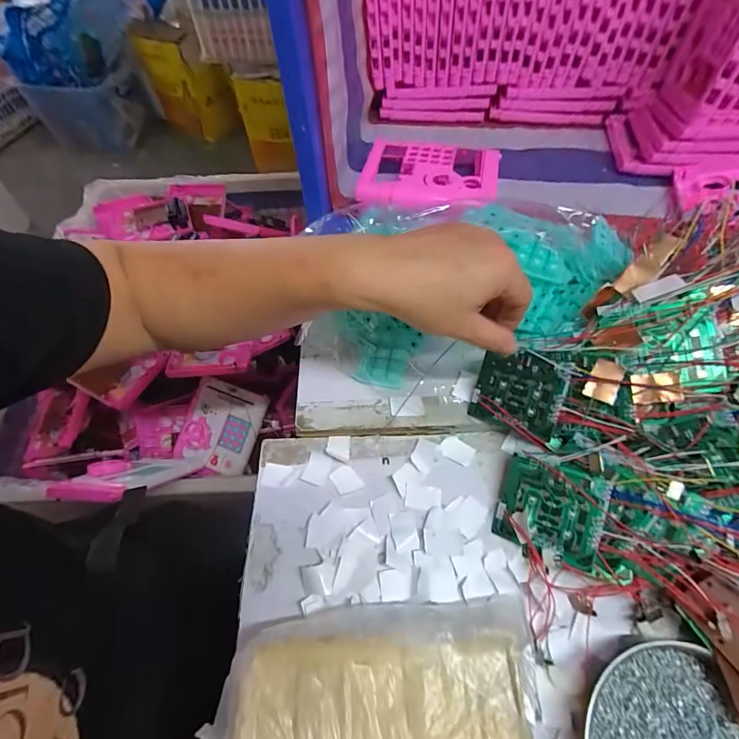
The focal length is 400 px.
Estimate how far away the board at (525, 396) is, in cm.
34.5
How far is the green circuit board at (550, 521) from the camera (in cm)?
31.2
